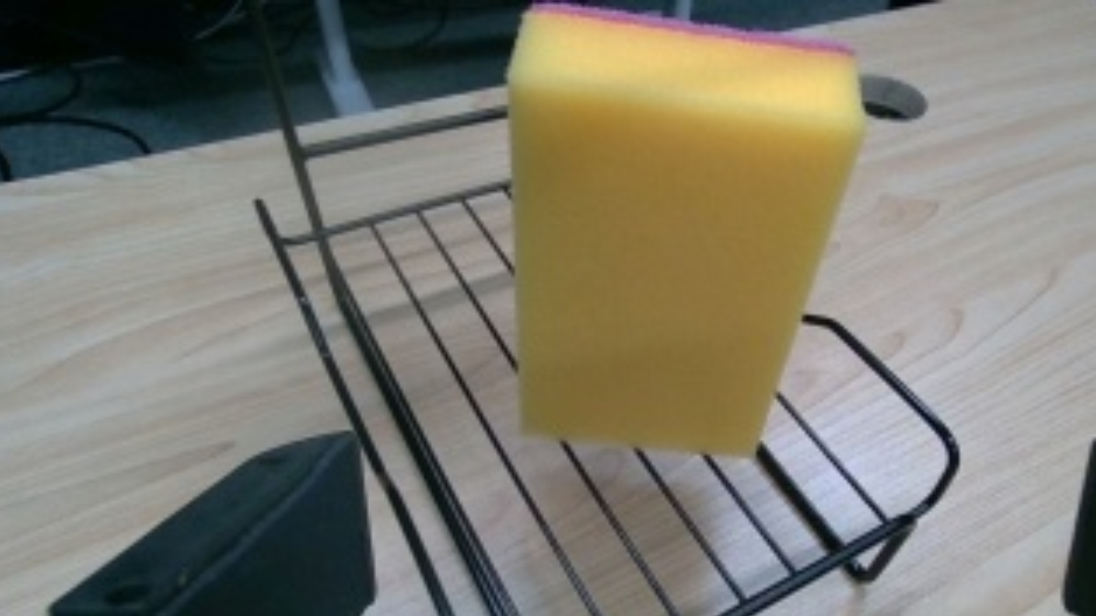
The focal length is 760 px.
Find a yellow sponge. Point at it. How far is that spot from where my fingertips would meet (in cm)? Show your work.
Where the fingertips would meet: at (705, 471), depth ≈ 11.4 cm
Yellow sponge: at (688, 127), depth ≈ 14.5 cm
Forward = object depth − fingertip depth = 14.5 − 11.4 = 3.1 cm
Right of the fingertips ≈ -0.1 cm
Down from the fingertips ≈ -6.4 cm
Distance = √(forward² + right² + down²) = √(3.1² + (-0.1)² + (-6.4)²) = 7.1 cm
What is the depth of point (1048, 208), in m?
0.381
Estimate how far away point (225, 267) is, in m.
0.301
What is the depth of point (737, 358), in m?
0.191
